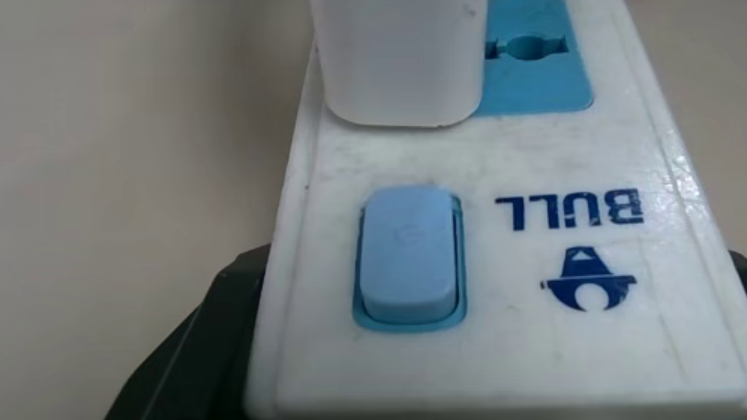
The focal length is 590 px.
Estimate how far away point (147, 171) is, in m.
0.133
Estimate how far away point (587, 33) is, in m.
0.098
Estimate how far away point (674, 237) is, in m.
0.071
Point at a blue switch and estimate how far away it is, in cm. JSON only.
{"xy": [410, 284], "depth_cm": 6.6}
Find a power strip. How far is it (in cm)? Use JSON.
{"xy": [606, 356], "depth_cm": 6.2}
